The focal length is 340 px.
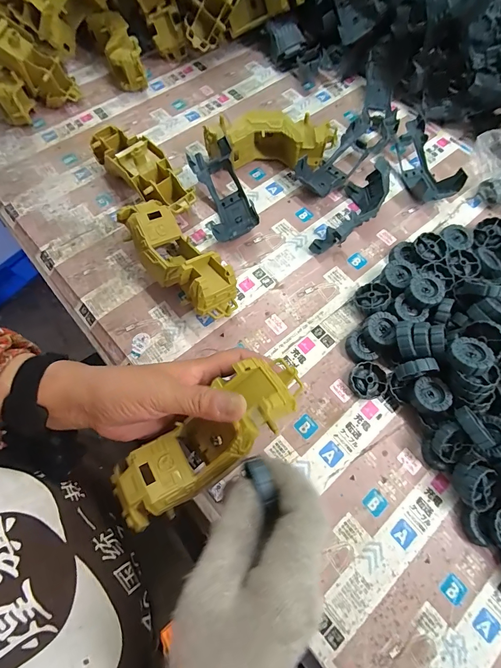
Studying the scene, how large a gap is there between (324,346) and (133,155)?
0.33m

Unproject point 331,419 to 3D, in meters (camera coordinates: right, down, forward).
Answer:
(0.085, 0.089, 0.354)

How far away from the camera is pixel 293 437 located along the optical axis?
1.135 feet

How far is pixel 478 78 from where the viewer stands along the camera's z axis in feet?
1.47

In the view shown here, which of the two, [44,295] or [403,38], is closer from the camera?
[403,38]

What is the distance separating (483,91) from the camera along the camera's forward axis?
45.8 centimetres

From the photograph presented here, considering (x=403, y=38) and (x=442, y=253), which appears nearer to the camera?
(x=442, y=253)

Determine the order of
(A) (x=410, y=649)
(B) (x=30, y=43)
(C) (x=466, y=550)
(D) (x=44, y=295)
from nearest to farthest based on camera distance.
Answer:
1. (A) (x=410, y=649)
2. (C) (x=466, y=550)
3. (B) (x=30, y=43)
4. (D) (x=44, y=295)

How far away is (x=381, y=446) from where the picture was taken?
34.7cm

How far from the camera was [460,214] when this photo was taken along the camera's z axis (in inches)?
17.85

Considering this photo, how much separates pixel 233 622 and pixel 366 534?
0.19 meters

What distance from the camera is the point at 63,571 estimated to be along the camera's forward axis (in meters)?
0.24

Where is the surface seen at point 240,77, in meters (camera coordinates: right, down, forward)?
(-0.017, -0.432, 0.568)

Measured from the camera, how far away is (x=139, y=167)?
16.63 inches

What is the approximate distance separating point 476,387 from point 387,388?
7.9cm

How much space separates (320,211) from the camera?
455 mm

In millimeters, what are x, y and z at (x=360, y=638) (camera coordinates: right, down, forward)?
(95, 264, 291)

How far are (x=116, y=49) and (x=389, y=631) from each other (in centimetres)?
79.6

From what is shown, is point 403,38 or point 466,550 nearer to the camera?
point 466,550

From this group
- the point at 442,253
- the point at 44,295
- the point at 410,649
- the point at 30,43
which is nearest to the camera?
the point at 410,649

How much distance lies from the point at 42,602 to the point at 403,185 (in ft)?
1.90

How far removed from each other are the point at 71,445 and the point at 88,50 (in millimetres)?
678

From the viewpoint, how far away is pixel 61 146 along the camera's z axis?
0.50 metres
